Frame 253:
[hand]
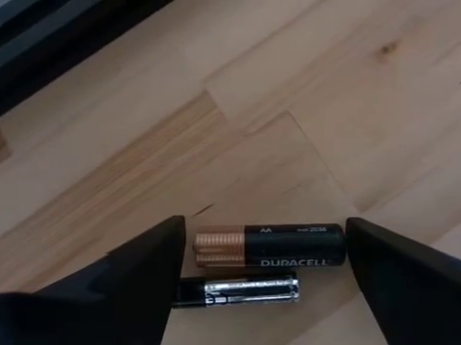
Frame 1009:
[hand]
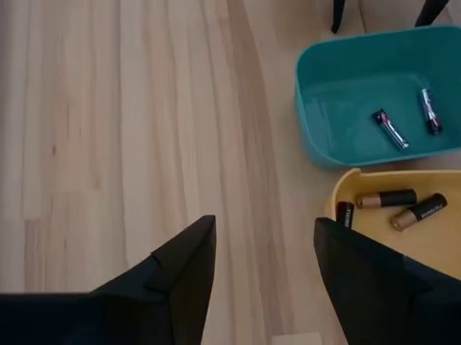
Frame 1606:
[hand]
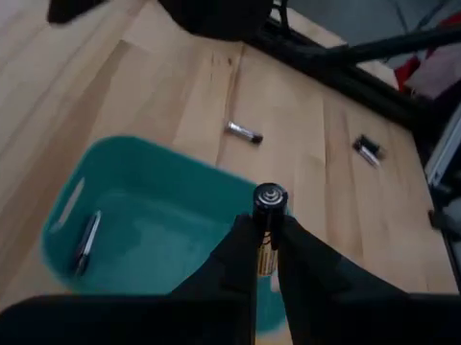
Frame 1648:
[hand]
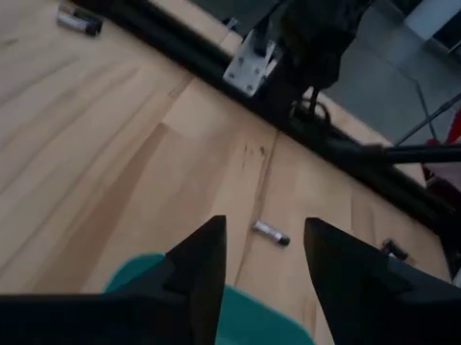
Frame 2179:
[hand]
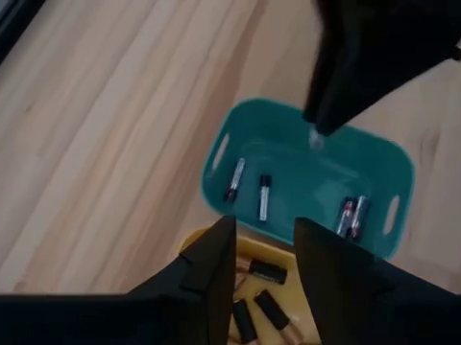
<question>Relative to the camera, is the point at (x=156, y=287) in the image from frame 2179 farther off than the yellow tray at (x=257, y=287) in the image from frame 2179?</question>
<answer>No.</answer>
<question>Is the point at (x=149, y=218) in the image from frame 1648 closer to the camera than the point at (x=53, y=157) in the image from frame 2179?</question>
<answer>Yes.</answer>
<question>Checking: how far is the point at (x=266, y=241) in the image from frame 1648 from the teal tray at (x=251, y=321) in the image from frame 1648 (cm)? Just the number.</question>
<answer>10.2</answer>
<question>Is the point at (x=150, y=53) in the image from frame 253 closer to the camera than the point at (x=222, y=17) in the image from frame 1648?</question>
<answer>Yes.</answer>
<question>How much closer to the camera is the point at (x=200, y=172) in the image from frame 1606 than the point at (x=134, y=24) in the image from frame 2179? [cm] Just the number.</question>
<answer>12.5</answer>
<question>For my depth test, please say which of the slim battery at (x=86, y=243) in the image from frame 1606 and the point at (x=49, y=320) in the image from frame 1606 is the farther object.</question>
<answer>slim battery at (x=86, y=243) in the image from frame 1606</answer>
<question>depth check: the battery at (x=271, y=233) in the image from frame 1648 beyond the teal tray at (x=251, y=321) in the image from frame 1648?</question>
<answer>Yes.</answer>
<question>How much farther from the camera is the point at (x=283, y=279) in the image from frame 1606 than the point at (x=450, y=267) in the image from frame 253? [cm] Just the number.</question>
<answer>2.2</answer>
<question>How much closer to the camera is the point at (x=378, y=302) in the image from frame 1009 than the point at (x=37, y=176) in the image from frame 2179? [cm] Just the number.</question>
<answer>24.9</answer>
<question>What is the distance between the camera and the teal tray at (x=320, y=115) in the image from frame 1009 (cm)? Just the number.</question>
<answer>29.6</answer>
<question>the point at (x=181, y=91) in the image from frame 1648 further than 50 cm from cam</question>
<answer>No.</answer>
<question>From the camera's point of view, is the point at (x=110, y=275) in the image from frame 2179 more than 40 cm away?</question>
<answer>No.</answer>
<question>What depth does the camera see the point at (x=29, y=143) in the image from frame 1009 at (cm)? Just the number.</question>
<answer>30.2</answer>
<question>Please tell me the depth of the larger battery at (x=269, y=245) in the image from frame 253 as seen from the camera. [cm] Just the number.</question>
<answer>9.7</answer>
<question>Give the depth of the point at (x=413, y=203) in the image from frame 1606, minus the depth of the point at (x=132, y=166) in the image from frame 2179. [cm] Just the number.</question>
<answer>11.0</answer>
